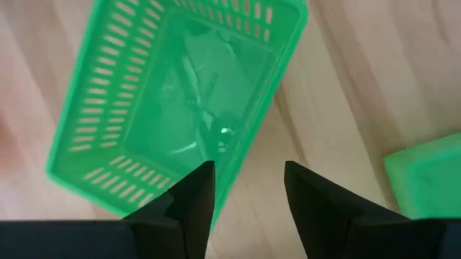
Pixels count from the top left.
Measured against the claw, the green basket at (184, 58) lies left.
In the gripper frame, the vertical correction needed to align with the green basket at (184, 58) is 47mm up.
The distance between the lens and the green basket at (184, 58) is 184mm.
